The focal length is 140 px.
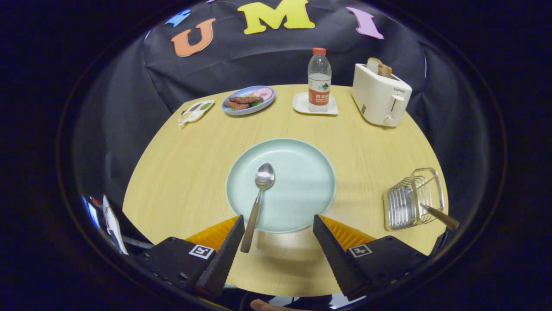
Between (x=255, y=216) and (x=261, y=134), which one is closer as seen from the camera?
(x=255, y=216)

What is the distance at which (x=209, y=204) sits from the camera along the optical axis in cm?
25.5

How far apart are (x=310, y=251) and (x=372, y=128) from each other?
389mm

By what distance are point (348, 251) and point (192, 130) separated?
0.576 m

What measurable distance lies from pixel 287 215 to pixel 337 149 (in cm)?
20.3

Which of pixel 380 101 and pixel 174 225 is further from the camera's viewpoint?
pixel 380 101

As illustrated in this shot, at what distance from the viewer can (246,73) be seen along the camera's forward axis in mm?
588

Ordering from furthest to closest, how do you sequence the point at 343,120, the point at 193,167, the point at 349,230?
the point at 343,120 > the point at 193,167 > the point at 349,230

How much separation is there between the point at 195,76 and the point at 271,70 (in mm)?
469

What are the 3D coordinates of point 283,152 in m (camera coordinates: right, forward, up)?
(0.009, 0.313, 0.016)

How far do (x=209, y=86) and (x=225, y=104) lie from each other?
0.386 meters

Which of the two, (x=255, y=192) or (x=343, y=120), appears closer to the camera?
(x=255, y=192)

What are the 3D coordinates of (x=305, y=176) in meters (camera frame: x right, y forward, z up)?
(0.050, 0.270, -0.042)

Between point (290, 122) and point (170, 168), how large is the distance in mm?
414

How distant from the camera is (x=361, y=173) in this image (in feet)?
0.850

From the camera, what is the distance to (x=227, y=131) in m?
0.401

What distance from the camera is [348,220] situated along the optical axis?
0.202m

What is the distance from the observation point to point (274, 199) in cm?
24.8

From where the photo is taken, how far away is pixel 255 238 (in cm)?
20.3

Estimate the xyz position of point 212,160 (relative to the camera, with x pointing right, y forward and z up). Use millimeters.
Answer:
(-178, 335, -7)

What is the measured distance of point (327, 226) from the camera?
11.4cm

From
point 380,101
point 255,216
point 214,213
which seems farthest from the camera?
point 380,101

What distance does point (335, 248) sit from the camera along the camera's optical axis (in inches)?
2.98
